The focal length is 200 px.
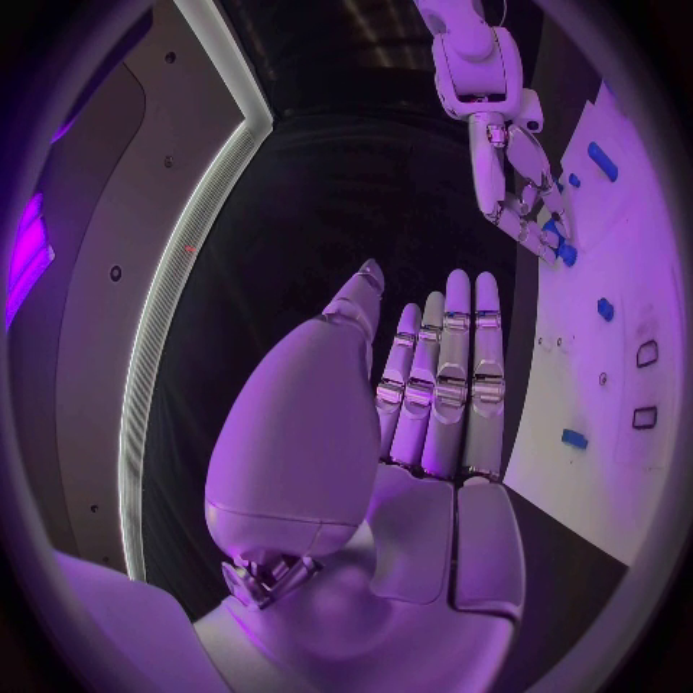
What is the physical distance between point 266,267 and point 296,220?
206 mm

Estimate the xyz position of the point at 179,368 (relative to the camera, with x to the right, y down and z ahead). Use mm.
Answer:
(-878, 89, 796)

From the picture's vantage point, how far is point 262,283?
28.61 inches

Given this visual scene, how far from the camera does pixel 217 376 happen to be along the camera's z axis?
2.316 ft

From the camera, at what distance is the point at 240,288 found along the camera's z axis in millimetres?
761

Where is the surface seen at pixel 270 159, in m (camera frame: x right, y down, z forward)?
(-0.486, -0.932, 0.953)

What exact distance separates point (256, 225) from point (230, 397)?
2.113 ft

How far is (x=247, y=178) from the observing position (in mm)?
978

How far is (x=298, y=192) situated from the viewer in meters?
0.79

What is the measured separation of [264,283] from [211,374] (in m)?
0.39

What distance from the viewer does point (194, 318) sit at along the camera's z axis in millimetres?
831

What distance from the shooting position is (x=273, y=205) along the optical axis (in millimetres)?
820

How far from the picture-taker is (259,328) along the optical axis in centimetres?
68.7

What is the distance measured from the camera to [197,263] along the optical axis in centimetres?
93.8

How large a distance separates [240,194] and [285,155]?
328mm

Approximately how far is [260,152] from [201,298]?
0.91 m

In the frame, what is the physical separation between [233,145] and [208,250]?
646 millimetres

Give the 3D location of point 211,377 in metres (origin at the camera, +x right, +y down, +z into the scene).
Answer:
(-0.584, 0.103, 0.714)
